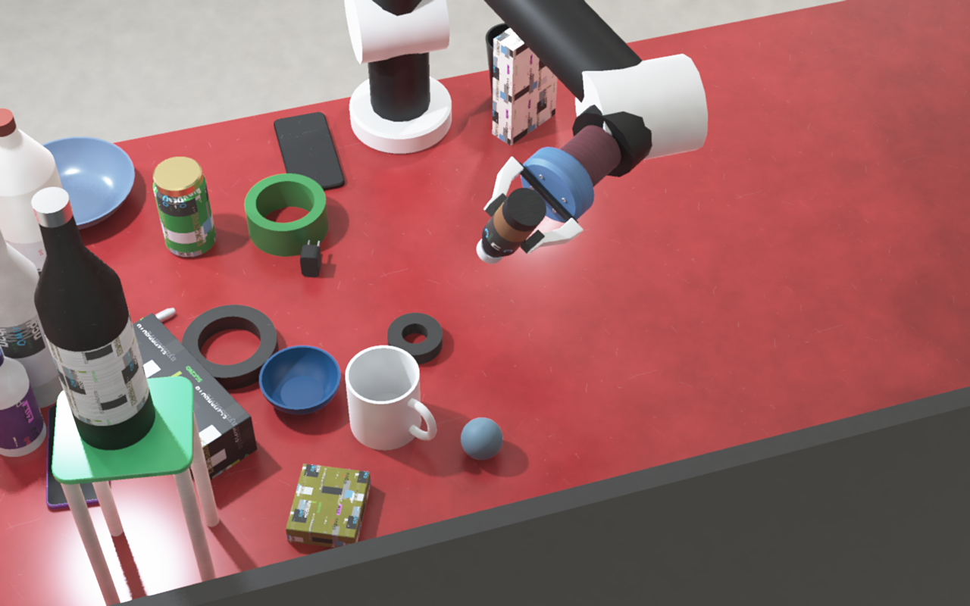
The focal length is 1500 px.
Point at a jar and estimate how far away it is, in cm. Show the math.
Location: (184, 207)
Opposite edges: (173, 158), (195, 255)
Size in pixels = √((195 - 173)² + (255 - 158)²) = 99 px
True size ≈ 13.2 cm
Depth = focal length · true size / size in pixels = 1500 · 13.2 / 99 = 200.0 cm
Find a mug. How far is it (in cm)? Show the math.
Location: (386, 384)
Opposite edges: (373, 347), (398, 447)
Size in pixels = √((398 - 373)² + (447 - 347)²) = 103 px
True size ≈ 11.9 cm
Depth = focal length · true size / size in pixels = 1500 · 11.9 / 103 = 173.3 cm
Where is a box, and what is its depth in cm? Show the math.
Location: (328, 506)
Opposite edges: (294, 498), (363, 514)
Size in pixels = √((363 - 294)² + (514 - 498)²) = 71 px
True size ≈ 8.0 cm
Depth = focal length · true size / size in pixels = 1500 · 8.0 / 71 = 169.0 cm
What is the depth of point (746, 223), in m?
1.977
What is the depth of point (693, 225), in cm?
197.4
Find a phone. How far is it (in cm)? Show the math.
Location: (309, 149)
Opposite edges: (282, 160), (334, 146)
Size in pixels = √((334 - 282)² + (160 - 146)²) = 54 px
True size ≈ 7.4 cm
Depth = focal length · true size / size in pixels = 1500 · 7.4 / 54 = 205.6 cm
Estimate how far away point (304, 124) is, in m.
2.085
